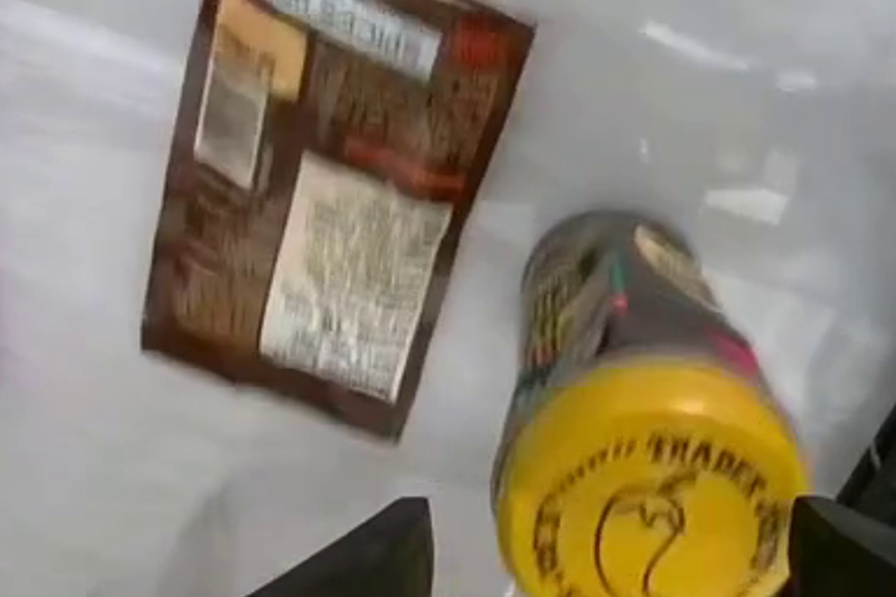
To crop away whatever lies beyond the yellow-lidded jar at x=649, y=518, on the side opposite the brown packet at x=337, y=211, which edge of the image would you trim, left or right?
right

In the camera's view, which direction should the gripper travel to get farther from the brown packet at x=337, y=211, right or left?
right

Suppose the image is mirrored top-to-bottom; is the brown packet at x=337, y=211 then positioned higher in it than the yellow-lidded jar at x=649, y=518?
no

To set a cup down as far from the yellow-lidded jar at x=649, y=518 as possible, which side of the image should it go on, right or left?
left

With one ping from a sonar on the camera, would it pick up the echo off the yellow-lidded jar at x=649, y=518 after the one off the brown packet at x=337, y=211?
no

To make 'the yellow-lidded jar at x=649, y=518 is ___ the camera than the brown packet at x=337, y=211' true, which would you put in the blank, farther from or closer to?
closer to

